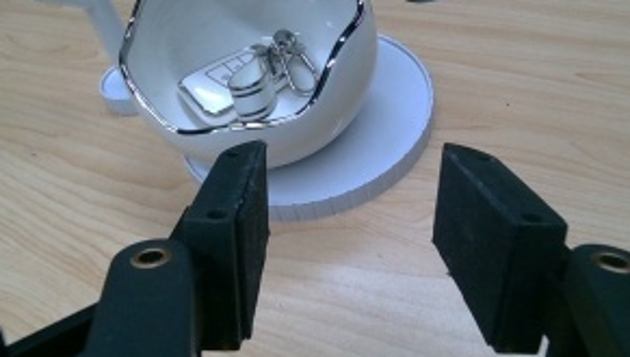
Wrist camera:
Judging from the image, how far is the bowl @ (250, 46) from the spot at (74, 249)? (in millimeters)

around 167 mm

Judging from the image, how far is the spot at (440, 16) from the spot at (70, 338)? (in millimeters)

around 359 mm

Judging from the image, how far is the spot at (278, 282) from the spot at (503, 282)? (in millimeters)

around 177 mm

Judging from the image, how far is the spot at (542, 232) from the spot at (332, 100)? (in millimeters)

around 158 mm

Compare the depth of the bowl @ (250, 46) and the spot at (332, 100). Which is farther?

the bowl @ (250, 46)

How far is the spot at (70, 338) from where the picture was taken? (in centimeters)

around 6.8 cm

